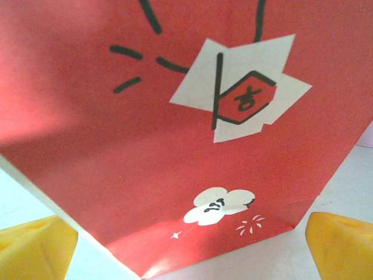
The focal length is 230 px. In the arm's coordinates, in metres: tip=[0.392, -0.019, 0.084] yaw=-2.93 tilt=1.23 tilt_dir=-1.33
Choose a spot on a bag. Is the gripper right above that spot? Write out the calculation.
Bag: at (175, 146)
Where the gripper would land: (190, 224)
Offset right in the image ≈ 0.001 m
Offset up in the image ≈ 0.003 m
Image right, in the arm's axes = (cos(yaw), sin(yaw)) = (cos(-2.93), sin(-2.93)) = (-0.978, -0.210)
Image up, in the arm's axes = (-sin(yaw), cos(yaw)) = (0.210, -0.978)
Move = offset right × image right + offset up × image up = 0.001 × (-0.978, -0.210) + 0.003 × (0.210, -0.978) = (0.000, -0.003) m
Target = tip + move = (0.392, -0.019) + (0.000, -0.003) = (0.392, -0.022) m
Length of the move = √(0.000² + (-0.003)²) = 0.003 m
Lined up (within 0.02 m)? 0.003 < 0.02, so yes
